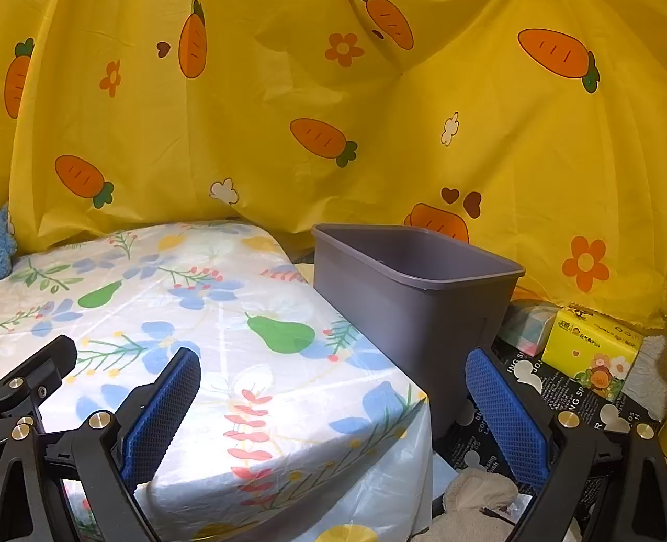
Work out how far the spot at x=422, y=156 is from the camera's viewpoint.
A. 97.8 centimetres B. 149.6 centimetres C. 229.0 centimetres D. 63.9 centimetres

D. 63.9 centimetres

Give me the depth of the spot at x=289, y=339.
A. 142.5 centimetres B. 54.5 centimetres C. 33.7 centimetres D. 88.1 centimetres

C. 33.7 centimetres

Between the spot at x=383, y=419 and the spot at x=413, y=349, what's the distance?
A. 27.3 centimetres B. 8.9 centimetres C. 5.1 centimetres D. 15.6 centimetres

B. 8.9 centimetres

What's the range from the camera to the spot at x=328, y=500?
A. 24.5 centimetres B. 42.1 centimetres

A. 24.5 centimetres

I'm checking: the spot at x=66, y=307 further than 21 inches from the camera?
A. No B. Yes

A. No

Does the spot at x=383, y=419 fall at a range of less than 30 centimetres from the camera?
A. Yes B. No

A. Yes

